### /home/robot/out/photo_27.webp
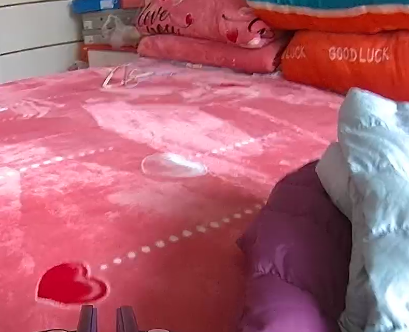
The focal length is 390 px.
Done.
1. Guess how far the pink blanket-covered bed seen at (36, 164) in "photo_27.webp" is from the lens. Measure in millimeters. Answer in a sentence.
I'd estimate 462 mm.
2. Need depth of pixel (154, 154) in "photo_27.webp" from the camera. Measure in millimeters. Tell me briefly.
Roughly 493 mm.
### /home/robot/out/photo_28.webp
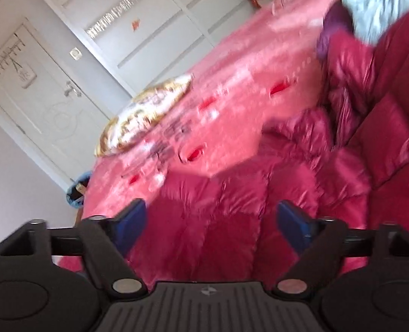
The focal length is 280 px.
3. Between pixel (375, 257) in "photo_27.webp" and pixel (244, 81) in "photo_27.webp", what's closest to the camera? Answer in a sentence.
Pixel (375, 257) in "photo_27.webp" is in front.
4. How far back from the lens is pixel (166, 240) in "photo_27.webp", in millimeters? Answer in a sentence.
I'd estimate 319 mm.
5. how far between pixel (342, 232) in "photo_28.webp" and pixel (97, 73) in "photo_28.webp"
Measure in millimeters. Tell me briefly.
2613 mm
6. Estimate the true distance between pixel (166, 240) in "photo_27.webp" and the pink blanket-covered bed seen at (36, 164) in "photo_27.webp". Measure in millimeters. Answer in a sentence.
It's about 243 mm.
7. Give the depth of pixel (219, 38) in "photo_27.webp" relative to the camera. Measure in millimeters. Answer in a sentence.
I'd say 1156 mm.
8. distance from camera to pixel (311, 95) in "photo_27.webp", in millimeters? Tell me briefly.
Close to 877 mm.
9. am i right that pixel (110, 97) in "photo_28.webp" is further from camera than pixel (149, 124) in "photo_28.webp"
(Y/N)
Y.
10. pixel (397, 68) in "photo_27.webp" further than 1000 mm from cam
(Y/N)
N.
